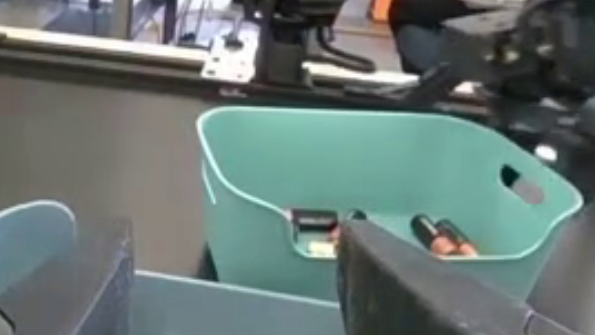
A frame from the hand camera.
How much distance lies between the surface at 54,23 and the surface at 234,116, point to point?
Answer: About 2.840 meters.
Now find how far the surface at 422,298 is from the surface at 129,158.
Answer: About 0.567 meters.
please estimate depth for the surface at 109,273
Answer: About 0.083 meters.
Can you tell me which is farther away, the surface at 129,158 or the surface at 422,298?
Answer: The surface at 129,158.
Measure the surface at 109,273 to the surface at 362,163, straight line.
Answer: About 0.448 meters.
